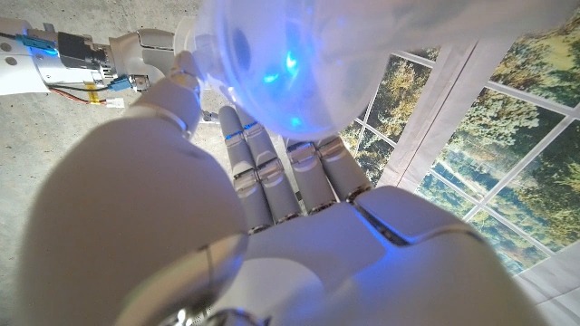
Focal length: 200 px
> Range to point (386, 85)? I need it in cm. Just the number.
53.1
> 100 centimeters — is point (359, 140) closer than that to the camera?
yep
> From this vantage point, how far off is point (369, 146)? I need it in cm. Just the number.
63.7
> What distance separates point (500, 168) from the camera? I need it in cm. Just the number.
38.3
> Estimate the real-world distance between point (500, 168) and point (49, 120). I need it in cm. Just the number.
115.1
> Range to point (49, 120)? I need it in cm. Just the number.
61.5
